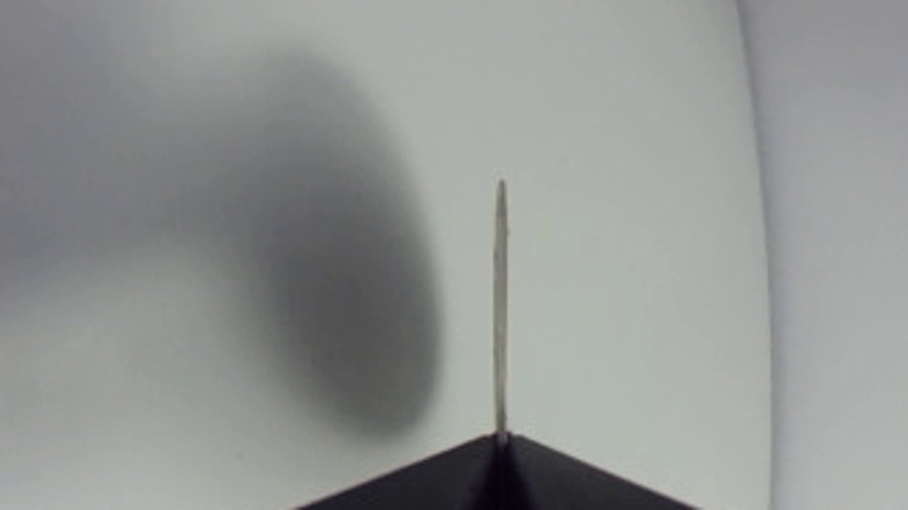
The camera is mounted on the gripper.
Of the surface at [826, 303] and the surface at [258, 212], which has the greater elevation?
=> The surface at [826, 303].
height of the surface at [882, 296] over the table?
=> Around 12.6 cm.
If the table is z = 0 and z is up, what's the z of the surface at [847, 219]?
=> Around 9.3 cm.
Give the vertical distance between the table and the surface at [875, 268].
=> Around 12.0 cm.
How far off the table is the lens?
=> Around 14.6 cm.
